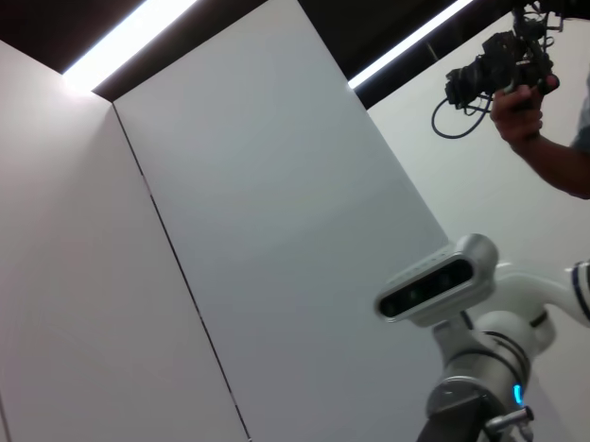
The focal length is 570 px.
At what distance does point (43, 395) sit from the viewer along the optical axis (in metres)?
0.588

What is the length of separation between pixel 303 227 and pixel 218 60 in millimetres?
347

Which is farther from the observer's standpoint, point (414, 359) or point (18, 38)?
point (18, 38)

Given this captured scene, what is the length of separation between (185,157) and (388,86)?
248.8cm

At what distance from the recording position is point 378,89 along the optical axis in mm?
3314

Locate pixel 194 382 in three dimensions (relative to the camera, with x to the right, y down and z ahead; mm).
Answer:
(-145, 232, 829)

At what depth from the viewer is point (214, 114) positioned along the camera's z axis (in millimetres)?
1003

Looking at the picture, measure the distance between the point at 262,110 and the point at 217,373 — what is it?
43.5 centimetres

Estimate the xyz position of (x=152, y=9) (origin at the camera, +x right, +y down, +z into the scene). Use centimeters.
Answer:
(-62.6, -93.1, 255.8)

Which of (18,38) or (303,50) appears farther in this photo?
(18,38)

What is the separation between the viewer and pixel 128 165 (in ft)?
3.288

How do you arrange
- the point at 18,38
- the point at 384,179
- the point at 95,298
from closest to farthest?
the point at 95,298
the point at 384,179
the point at 18,38

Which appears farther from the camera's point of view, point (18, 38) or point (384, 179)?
point (18, 38)

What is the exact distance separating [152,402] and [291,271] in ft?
0.942

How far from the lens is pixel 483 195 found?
2.198 meters

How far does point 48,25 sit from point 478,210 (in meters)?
2.248

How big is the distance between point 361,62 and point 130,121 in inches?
102.64

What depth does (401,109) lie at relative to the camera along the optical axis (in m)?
2.414

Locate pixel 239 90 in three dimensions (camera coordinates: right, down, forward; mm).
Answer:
(-95, -226, 995)

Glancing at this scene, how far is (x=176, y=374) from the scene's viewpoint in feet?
2.629

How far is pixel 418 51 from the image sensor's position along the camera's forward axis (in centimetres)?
329.3

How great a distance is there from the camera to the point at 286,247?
0.911m

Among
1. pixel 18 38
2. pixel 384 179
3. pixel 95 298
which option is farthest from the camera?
pixel 18 38
